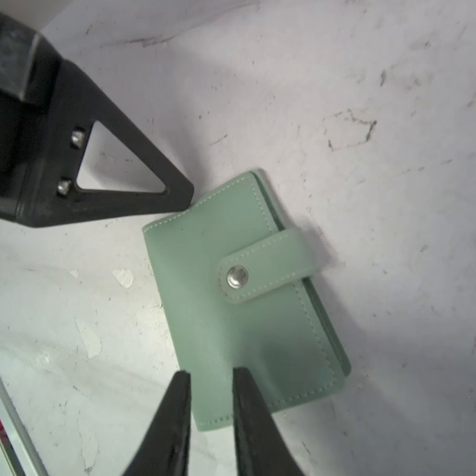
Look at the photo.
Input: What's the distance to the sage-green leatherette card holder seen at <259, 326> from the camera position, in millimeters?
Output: About 128 mm
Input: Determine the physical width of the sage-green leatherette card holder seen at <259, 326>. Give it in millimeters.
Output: About 79 mm
